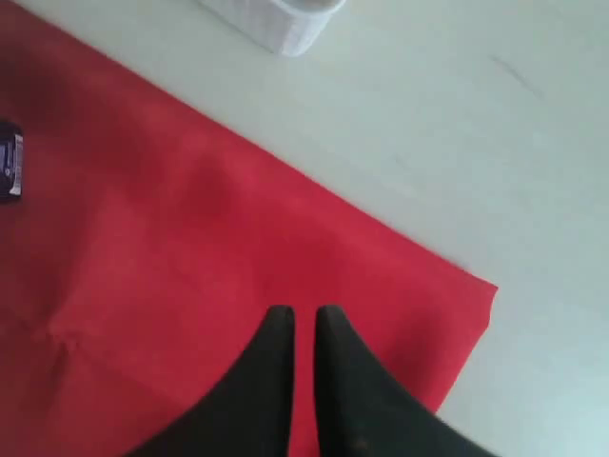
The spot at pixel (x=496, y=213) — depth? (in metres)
0.295

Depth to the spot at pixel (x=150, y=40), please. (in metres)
0.272

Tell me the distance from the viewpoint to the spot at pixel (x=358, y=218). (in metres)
0.272

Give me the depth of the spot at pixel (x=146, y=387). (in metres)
0.267

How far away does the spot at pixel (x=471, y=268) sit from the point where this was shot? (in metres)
0.293

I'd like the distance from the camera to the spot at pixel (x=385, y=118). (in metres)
0.287

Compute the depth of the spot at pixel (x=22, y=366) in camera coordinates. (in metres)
0.260

